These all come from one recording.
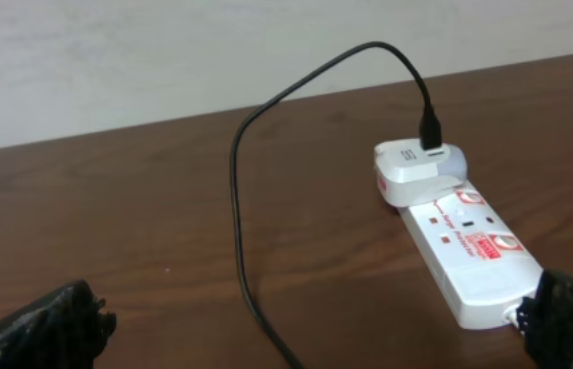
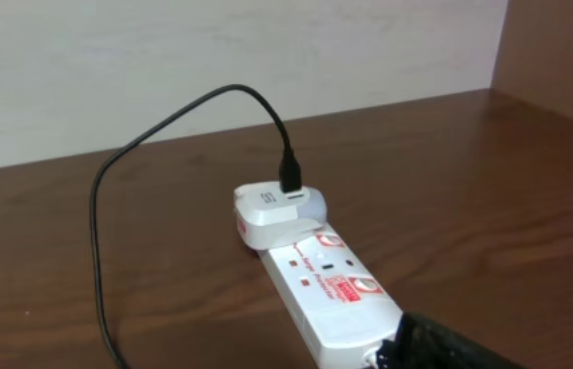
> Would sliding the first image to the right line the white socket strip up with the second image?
no
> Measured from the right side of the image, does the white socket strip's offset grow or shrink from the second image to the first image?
shrink
